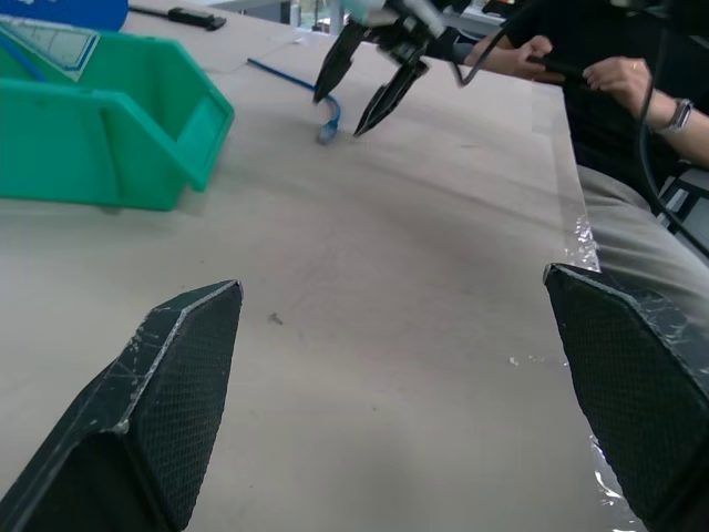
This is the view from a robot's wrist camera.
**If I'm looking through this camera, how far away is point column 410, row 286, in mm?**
Around 250 mm.

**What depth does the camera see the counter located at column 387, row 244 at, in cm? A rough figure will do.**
Around 28 cm.

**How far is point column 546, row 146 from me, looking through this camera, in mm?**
Around 453 mm.

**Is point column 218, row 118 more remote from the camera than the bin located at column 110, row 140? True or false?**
True.

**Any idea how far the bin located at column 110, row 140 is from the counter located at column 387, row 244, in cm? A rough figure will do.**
Around 17 cm.

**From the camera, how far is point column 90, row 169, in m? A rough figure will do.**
Around 0.26 m.

